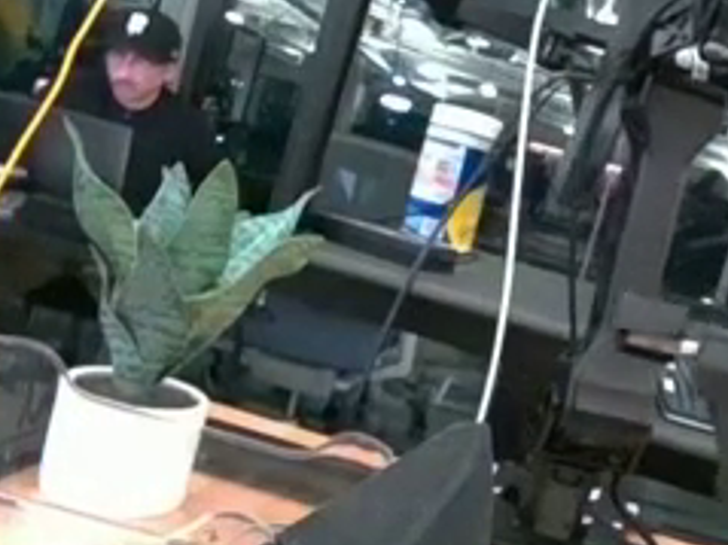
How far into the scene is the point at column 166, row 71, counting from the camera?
269.0 centimeters
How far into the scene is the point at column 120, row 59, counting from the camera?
266.5 centimeters
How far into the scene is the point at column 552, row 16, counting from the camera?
112.5 centimeters
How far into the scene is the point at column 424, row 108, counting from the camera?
148.3 centimeters
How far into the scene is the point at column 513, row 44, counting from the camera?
125.7 centimeters
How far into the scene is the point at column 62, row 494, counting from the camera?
69.4 centimeters
